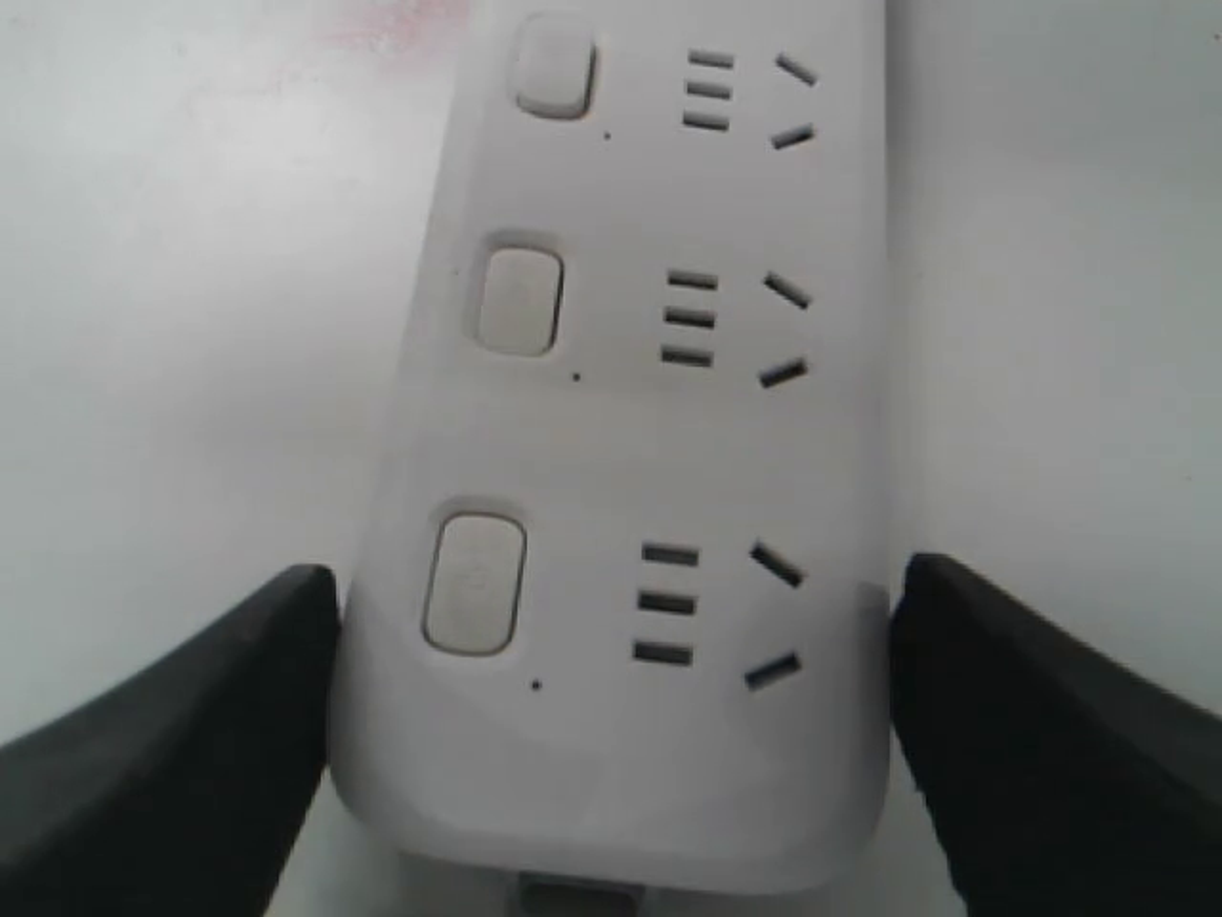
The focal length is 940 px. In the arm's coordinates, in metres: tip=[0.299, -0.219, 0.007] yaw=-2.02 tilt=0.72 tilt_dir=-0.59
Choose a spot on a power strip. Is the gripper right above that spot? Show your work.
Power strip: at (613, 673)
Going straight down, the gripper lands at: (620, 666)
Error right in the picture ≈ -0.001 m
Error up in the picture ≈ -0.002 m
Picture right, in the arm's axes = (cos(yaw), sin(yaw)) = (cos(-2.02), sin(-2.02)) = (-0.434, -0.901)
Picture up, in the arm's axes = (-sin(yaw), cos(yaw)) = (0.901, -0.434)
Move = error right × picture right + error up × picture up = -0.001 × (-0.434, -0.901) + (-0.002) × (0.901, -0.434) = (-0.001, 0.002) m
New position = tip + move = (0.299, -0.219) + (-0.001, 0.002) = (0.298, -0.217) m
Distance to move = √((-0.001)² + 0.002²) = 0.002 m
Lined up (within 0.02 m)? 0.002 < 0.02, so yes
